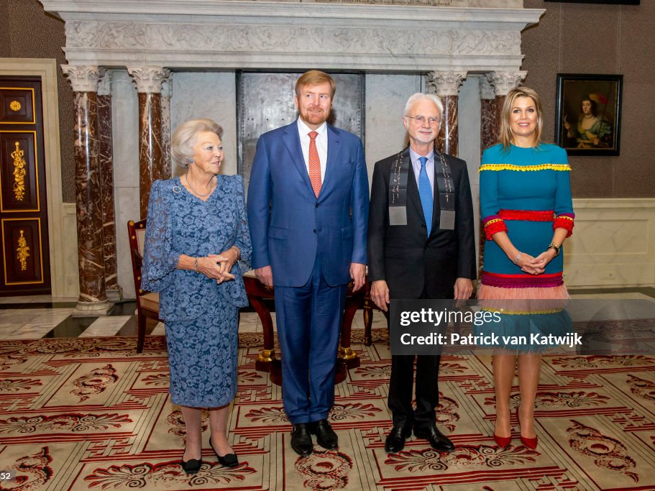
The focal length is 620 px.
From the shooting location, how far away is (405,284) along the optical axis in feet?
10.0

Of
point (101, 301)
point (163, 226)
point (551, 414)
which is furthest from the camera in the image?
point (101, 301)

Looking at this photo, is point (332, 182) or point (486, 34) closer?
point (332, 182)

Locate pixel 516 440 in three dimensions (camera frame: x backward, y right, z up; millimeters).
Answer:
(-3333, 1012, -1043)

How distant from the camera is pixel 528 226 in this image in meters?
3.07

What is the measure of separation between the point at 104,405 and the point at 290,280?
1664 millimetres

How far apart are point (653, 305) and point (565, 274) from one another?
1.14 m

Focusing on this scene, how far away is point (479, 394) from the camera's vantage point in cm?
407

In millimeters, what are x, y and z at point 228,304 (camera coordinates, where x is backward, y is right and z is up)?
(-3001, -478, -286)

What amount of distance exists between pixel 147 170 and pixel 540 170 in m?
4.79

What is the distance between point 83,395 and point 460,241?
2.68 m

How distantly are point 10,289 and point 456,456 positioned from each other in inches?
243

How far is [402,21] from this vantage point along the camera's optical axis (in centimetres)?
662

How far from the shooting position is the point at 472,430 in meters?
3.48

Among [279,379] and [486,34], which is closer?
[279,379]

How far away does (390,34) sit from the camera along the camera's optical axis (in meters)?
6.67

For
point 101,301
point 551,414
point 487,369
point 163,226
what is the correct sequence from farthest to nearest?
point 101,301
point 487,369
point 551,414
point 163,226

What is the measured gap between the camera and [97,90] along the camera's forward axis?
6.64 m

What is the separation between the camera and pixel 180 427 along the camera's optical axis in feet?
11.6

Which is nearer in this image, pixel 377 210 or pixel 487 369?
pixel 377 210

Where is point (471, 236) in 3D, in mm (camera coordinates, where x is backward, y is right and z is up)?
(-3090, 714, 43)

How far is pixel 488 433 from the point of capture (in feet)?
11.3

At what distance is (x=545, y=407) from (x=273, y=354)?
6.22 feet
